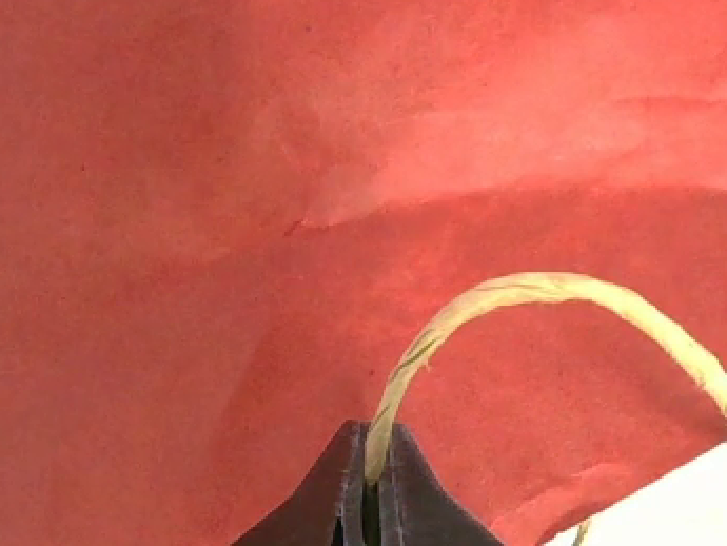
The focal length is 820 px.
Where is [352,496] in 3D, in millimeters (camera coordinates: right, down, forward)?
(-1, 29, 106)

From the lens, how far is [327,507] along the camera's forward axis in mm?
101

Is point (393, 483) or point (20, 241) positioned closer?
point (393, 483)

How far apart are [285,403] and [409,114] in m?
0.08

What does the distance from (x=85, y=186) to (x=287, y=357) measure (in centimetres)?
6.7

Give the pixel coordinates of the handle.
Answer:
(557,285)

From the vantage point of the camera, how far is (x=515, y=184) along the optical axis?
0.679 ft

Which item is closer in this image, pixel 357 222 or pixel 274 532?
pixel 274 532

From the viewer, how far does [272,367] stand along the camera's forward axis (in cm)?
21.7

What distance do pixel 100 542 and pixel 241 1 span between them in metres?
0.14

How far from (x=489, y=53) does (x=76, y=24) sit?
0.332 feet

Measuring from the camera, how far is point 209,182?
0.695ft

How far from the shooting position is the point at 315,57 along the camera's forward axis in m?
0.21

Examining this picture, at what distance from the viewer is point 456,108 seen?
0.676ft

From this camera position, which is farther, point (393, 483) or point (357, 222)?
point (357, 222)

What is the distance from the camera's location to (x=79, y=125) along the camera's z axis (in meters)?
0.21

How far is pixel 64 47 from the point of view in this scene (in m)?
0.21

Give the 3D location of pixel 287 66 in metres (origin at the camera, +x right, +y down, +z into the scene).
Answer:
(-0.019, -0.051, 0.207)
